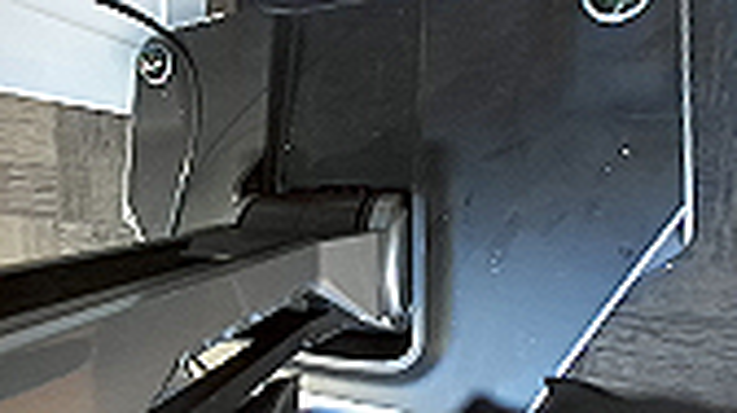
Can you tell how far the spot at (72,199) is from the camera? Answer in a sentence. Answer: I'd say 39.1 inches.
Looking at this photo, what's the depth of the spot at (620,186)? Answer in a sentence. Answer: It's roughly 13.7 inches from the lens.
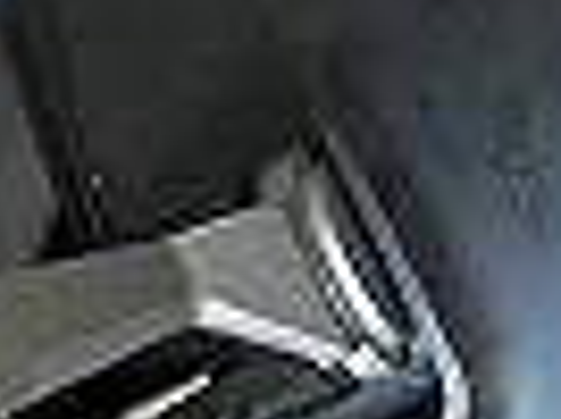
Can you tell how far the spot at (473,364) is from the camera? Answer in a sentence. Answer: I'd say 15.3 inches.
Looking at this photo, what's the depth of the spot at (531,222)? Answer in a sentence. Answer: It's roughly 15.0 inches from the lens.
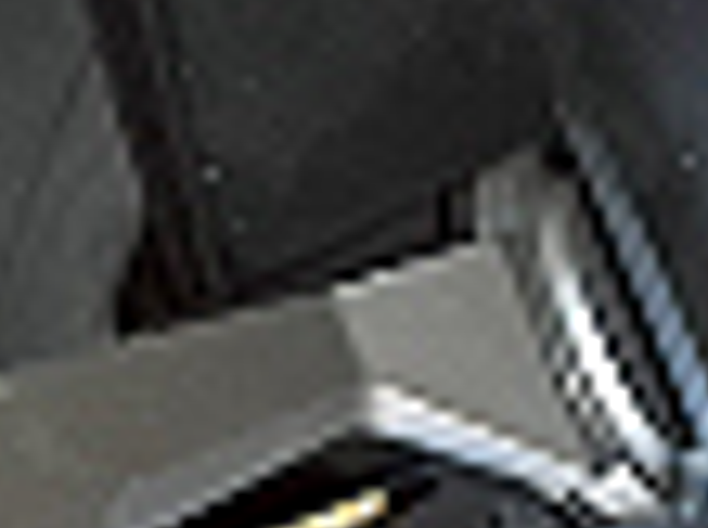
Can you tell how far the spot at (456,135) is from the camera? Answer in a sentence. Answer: I'd say 18.3 inches.
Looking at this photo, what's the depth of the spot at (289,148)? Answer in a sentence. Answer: It's roughly 19.9 inches from the lens.
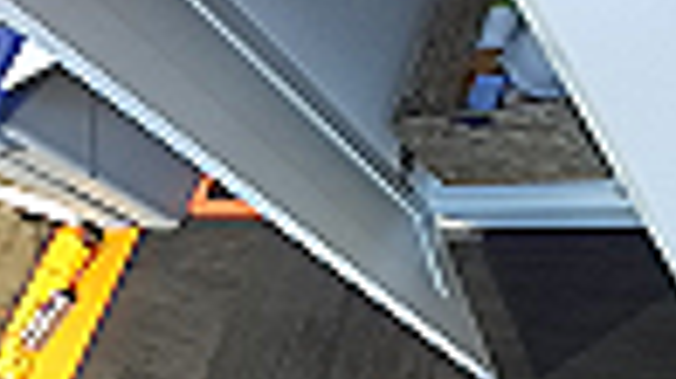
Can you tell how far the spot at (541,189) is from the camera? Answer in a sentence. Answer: I'd say 42.7 inches.
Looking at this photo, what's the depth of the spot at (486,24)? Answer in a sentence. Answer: It's roughly 49.5 inches from the lens.
